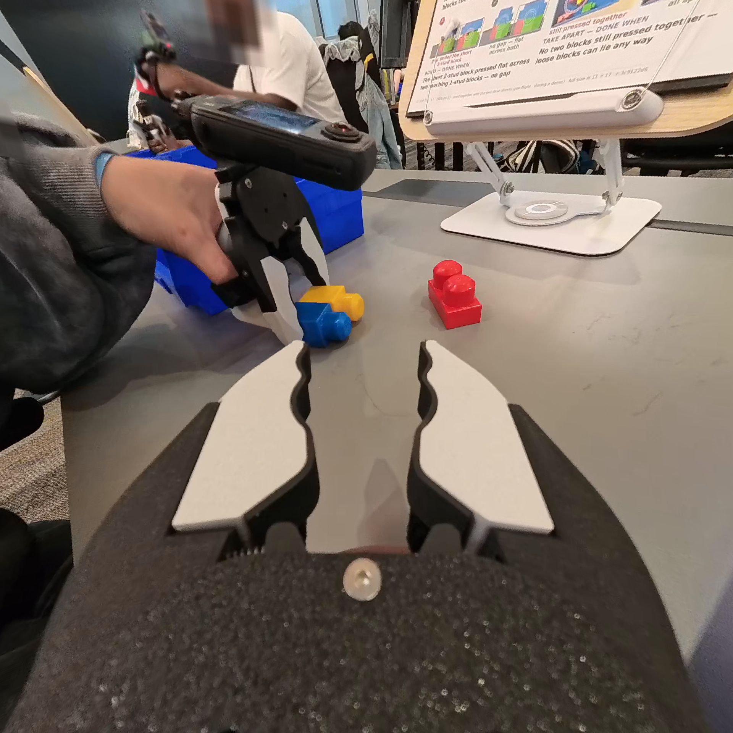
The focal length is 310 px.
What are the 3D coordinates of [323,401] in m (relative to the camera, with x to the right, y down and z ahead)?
(-0.034, 0.027, 0.244)

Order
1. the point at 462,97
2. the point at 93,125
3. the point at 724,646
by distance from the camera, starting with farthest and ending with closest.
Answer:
the point at 93,125 → the point at 462,97 → the point at 724,646

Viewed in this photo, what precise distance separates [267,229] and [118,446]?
21.0cm

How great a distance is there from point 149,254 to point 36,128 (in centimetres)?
9.7

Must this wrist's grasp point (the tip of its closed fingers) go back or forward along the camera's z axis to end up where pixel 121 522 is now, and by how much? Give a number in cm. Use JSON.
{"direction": "back", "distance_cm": 8.3}

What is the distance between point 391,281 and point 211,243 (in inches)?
7.80

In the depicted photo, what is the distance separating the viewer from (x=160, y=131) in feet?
3.811

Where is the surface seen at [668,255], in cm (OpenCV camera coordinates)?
(29.5, -10.8, 30.0)

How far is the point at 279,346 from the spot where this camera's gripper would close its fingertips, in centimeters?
18.9

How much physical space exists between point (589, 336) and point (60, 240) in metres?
0.403

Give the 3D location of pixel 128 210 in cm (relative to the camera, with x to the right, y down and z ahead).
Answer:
(-17.5, -11.5, 22.5)

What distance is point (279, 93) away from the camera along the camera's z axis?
1038 mm

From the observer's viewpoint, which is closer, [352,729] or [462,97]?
[352,729]

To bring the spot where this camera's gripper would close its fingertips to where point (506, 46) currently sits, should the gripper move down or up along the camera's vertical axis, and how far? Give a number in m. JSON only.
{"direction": "up", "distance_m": 0.294}

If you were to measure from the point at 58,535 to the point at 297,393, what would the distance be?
15.25 inches

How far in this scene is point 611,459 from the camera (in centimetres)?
17.1

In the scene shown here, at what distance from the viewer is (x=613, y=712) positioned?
0.038 m

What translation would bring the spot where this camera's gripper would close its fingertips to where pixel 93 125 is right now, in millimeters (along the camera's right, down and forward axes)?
(-2415, -2122, 2576)

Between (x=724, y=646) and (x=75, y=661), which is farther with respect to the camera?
(x=724, y=646)

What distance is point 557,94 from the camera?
10.47 inches

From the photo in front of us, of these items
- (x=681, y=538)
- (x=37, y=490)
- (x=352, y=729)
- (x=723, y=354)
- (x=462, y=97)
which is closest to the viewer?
(x=352, y=729)

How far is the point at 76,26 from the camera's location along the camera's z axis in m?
2.445

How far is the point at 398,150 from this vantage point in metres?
1.362

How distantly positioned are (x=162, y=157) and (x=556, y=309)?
2.721 feet

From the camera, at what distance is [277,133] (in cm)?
18.0

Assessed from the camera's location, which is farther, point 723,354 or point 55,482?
point 55,482

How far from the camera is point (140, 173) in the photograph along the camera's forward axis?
22.3 centimetres
